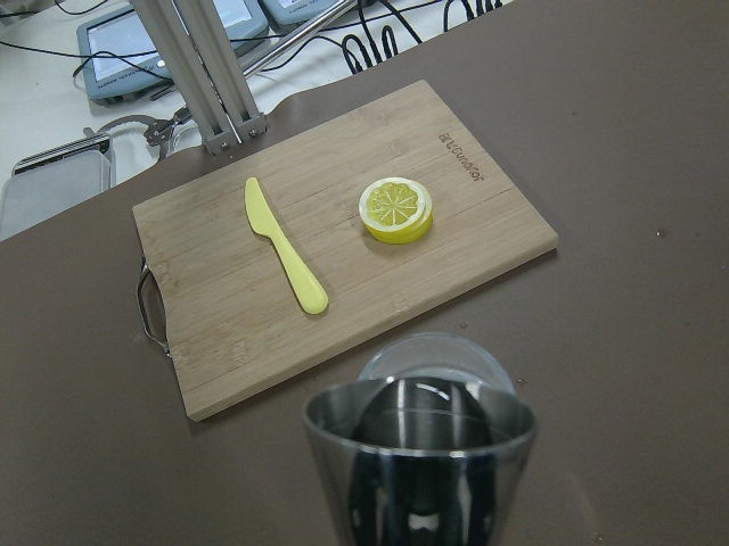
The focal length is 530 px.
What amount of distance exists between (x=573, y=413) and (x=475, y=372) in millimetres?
210

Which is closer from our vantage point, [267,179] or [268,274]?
[268,274]

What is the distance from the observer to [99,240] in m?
0.54

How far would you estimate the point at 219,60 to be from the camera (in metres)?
0.49

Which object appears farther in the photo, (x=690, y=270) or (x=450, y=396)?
(x=690, y=270)

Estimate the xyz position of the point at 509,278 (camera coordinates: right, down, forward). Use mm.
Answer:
(120, 2, 441)

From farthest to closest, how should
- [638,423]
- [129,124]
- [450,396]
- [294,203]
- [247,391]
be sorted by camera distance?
[129,124], [294,203], [247,391], [638,423], [450,396]

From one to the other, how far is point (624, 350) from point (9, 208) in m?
0.73

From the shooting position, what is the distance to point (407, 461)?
7.37 inches

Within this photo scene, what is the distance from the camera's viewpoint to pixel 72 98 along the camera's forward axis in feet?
2.79

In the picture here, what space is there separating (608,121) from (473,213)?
17.8 cm

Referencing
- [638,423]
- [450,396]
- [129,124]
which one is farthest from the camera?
[129,124]

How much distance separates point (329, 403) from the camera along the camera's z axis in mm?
248

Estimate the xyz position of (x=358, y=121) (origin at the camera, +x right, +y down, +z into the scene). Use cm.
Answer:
(-0.7, -15.9, 54.4)

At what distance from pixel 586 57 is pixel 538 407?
389mm

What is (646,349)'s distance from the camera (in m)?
0.39

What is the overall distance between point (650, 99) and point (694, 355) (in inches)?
10.63

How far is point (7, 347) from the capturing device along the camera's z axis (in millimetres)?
484

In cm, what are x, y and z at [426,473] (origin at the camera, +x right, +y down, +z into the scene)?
(2.2, 7.0, 18.8)

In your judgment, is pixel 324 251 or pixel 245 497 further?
pixel 324 251

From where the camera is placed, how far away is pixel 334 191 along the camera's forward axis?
0.50 m

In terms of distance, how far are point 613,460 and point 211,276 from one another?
0.35m

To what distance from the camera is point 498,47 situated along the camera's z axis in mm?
593
